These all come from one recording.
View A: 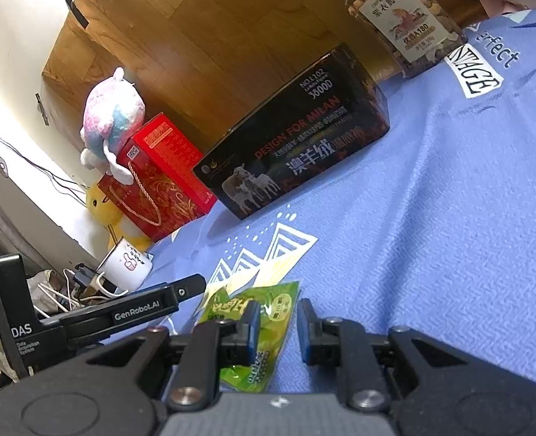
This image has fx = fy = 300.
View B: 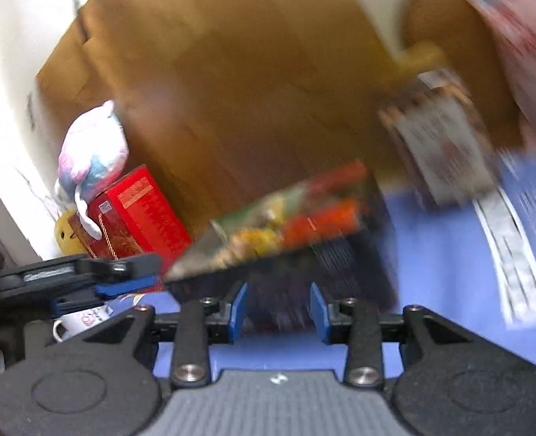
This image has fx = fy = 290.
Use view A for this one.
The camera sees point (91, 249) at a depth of 823 millimeters.
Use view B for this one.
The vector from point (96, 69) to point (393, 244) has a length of 560 millimeters.
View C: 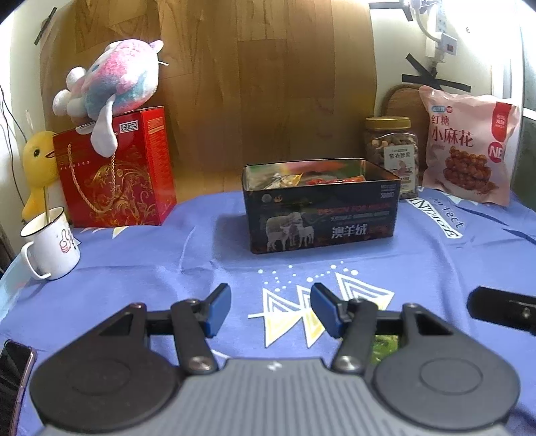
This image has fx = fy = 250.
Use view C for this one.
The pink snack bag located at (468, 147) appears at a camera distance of 363 millimeters.
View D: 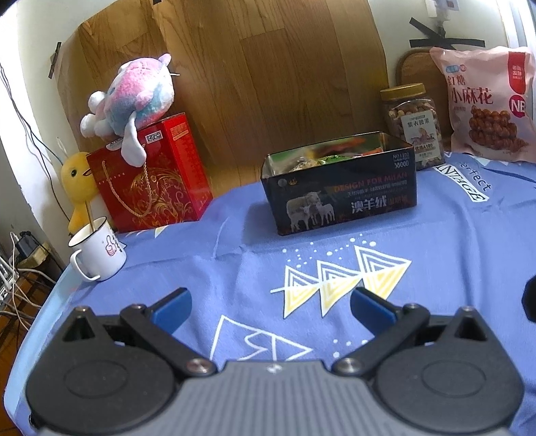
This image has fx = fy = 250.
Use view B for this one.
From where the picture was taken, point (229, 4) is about 302 millimeters away.
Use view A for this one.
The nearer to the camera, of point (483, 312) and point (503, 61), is point (483, 312).
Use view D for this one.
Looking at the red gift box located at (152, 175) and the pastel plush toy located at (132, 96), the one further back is the red gift box.
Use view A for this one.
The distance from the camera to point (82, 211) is 836 millimeters.
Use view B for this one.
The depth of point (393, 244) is 255 millimeters.
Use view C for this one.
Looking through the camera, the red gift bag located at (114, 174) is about 332 millimeters away.
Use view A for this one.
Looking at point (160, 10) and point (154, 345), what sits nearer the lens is point (154, 345).
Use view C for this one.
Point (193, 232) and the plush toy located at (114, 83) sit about 261 millimeters from each other.
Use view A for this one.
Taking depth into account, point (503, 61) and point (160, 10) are 505 millimeters apart.
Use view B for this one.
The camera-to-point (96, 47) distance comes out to 406 millimeters.
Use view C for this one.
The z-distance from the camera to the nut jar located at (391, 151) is 394 millimeters.
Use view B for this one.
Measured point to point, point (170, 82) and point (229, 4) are 154 millimeters apart.
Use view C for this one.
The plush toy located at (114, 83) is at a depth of 259 millimeters.
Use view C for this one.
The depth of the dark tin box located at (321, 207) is 293 millimeters.
